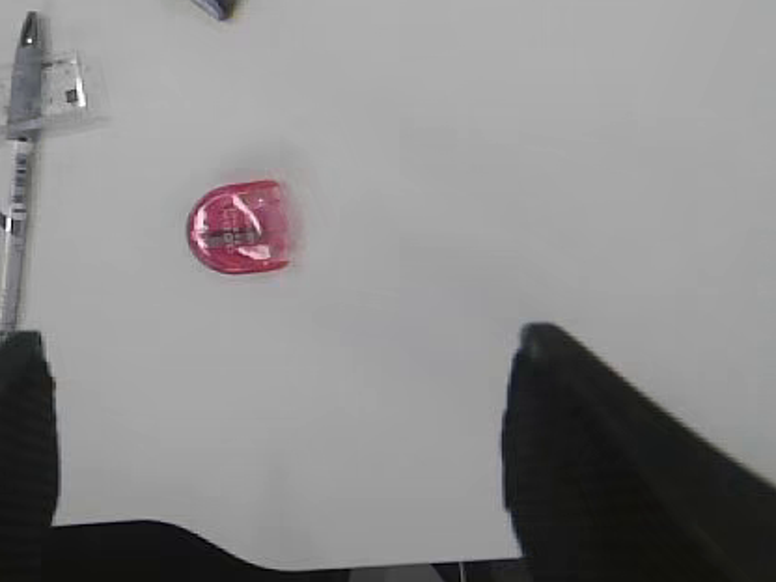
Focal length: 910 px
how far forward along the tool axis is the pink sharpener relative to the finger tips
Roughly is fine.
Answer: 22 cm
How far is the pink sharpener displaced sideways from the gripper fingers? Roughly is fine.
Answer: Left 1 cm
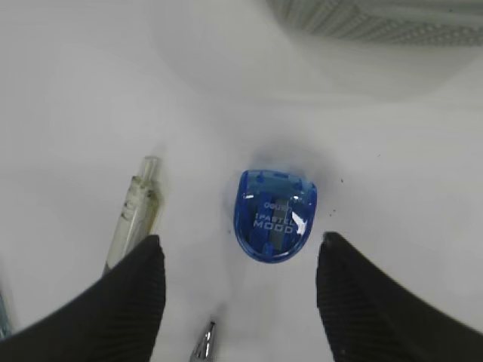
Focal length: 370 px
How far is the basket at column 377, row 18 displaced sideways from the gripper fingers? Roughly is fine.
Answer: Right 4 cm
